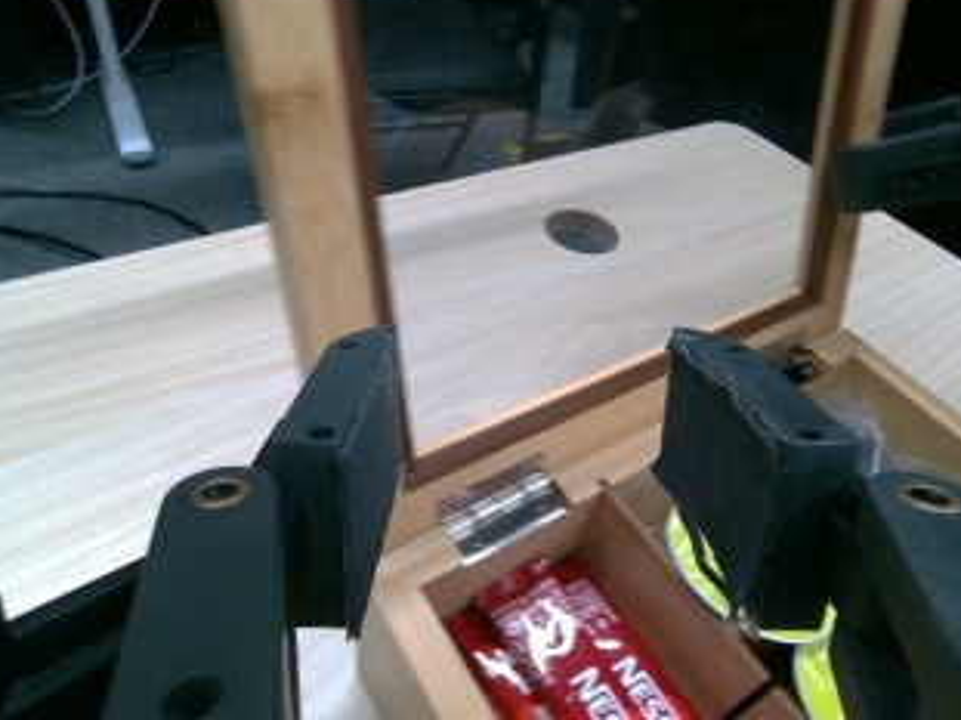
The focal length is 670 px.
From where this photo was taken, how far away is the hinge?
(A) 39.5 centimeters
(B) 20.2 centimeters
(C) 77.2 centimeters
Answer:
B
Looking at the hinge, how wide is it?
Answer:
1.9 centimeters
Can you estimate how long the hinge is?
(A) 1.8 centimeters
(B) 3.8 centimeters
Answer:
B
